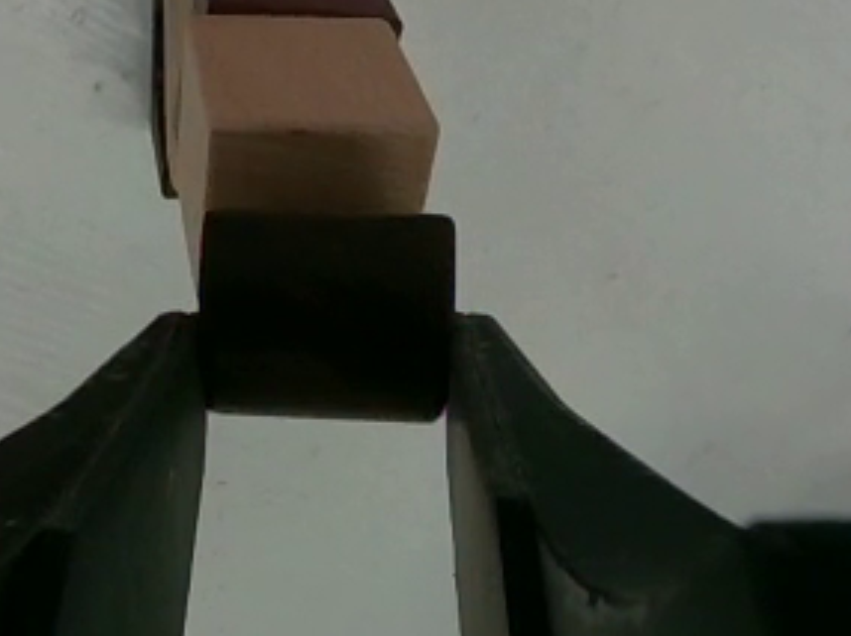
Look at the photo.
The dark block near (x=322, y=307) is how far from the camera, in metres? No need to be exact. 0.14
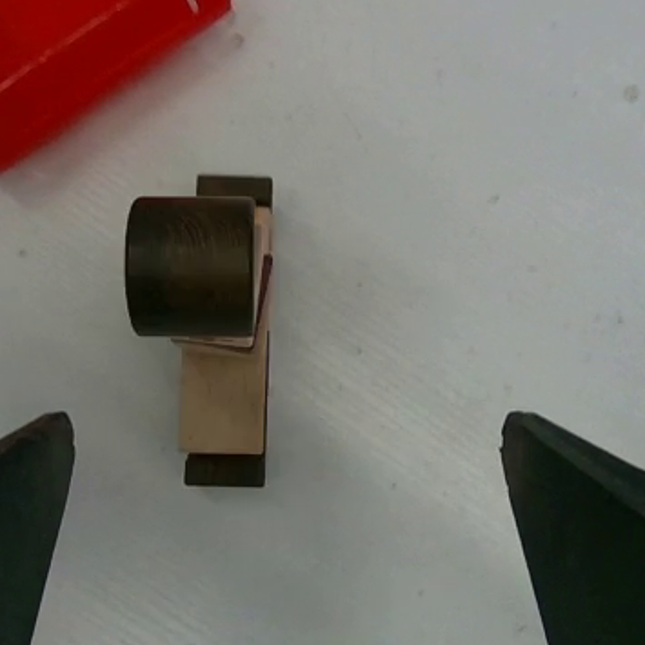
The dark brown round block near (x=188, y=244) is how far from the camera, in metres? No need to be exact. 0.17
